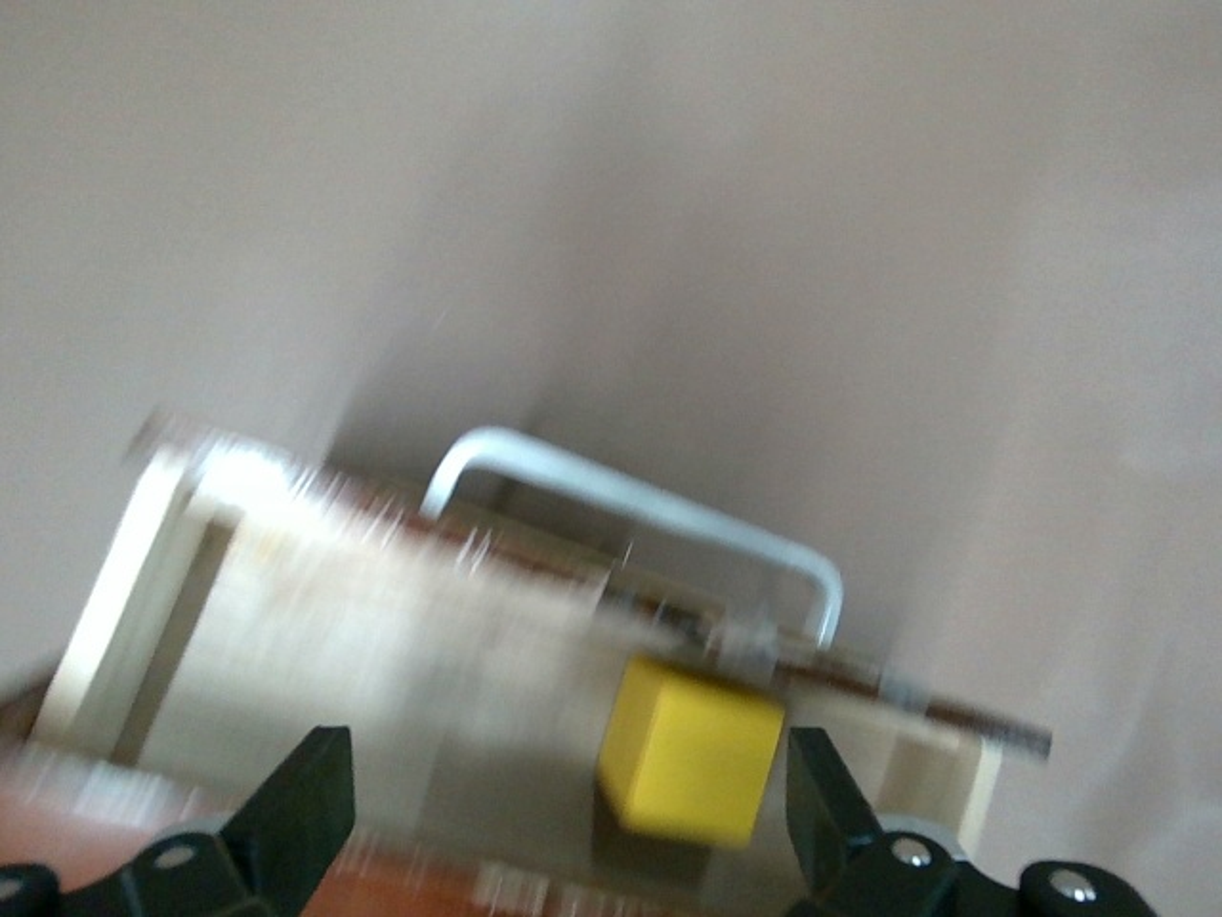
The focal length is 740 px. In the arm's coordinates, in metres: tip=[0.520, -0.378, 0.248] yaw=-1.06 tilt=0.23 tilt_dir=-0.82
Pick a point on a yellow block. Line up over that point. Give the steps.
Yellow block: pixel (690, 744)
Going straight down, the gripper lands at: (521, 624)
Error right in the image ≈ 0.055 m
Error up in the image ≈ -0.040 m
Image right, in the arm's axes = (cos(yaw), sin(yaw)) = (cos(-1.06), sin(-1.06)) = (0.489, -0.872)
Image up, in the arm's axes = (-sin(yaw), cos(yaw)) = (0.872, 0.489)
Move = error right × image right + error up × image up = 0.055 × (0.489, -0.872) + (-0.040) × (0.872, 0.489) = (-0.008, -0.068) m
Target = tip + move = (0.520, -0.378) + (-0.008, -0.068) = (0.512, -0.446) m
Distance to move = √((-0.008)² + (-0.068)²) = 0.068 m
Lined up already (within 0.02 m)? 0.068 ≥ 0.02, so no
